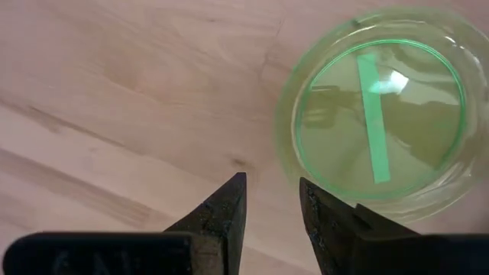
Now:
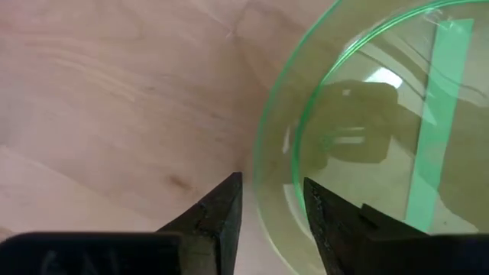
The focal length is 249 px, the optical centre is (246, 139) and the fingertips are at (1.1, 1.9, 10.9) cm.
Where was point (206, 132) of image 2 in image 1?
[250, 129]
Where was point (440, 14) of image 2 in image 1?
[357, 52]
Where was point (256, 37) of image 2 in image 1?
[270, 78]
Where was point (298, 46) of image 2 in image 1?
[290, 77]
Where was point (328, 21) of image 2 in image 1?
[303, 63]
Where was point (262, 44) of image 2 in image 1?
[274, 81]
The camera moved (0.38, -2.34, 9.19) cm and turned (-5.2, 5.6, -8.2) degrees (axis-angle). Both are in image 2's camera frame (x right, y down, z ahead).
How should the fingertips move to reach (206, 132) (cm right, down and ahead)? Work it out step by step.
In image 1: (250, 129)
Lens distortion: small
Without the rotation = (250, 129) rotated by (5.2, -5.6, 8.2) degrees = (229, 105)
Parallax in y = 105 - 132 = -27 px
Pixels from centre = 105 - 139 = -34 px
Depth = (focal length * move down - pixels from centre * move ahead) / parallax = (249 * (-2.34) - (-34) * 9.19) / (-27) = (-582.66 - (-312.46)) / (-27) = -270.2 / (-27) = 10.0 cm
Right of the camera = (x - centre x) * depth / focal length = (206 - 246) * 10.0 / 249 = -1.6 cm
Down from the camera = (y - centre y) * depth / focal length = (132 - 139) * 10.0 / 249 = -0.3 cm
From the fingertips = (right, down, depth) - fingertips = (-1.6, -0.3, 10.0) - (1.1, 1.9, 10.9) = (-2.7, -2.2, -0.9) cm
Between the fingers? no
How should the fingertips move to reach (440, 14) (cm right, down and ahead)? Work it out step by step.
In image 1: (357, 52)
Lens distortion: small
Without the rotation = (357, 52) rotated by (5.2, -5.6, 8.2) degrees = (345, 45)
Parallax in x = 345 - 440 = -95 px
Pixels from centre = 345 - 246 = 99 px
Depth = (focal length * move right - pixels from centre * move ahead) / parallax = (249 * 0.38 - 99 * 9.19) / (-95) = (94.62 - 909.81) / (-95) = -815.19 / (-95) = 8.6 cm
Right of the camera = (x - centre x) * depth / focal length = (440 - 246) * 8.6 / 249 = 6.7 cm
Down from the camera = (y - centre y) * depth / focal length = (14 - 139) * 8.6 / 249 = -4.3 cm
From the fingertips = (right, down, depth) - fingertips = (6.7, -4.3, 8.6) - (1.1, 1.9, 10.9) = (5.6, -6.2, -2.3) cm
Between the fingers? no
